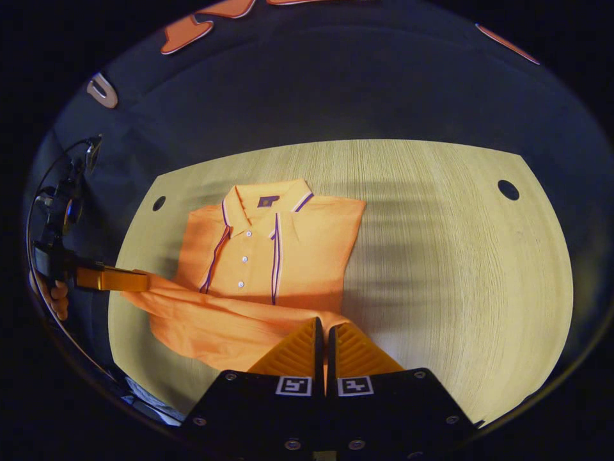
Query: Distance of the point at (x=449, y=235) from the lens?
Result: 9.6 inches
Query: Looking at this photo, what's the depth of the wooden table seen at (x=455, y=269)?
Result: 8.6 inches
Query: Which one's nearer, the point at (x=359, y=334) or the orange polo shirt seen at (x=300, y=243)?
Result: the point at (x=359, y=334)
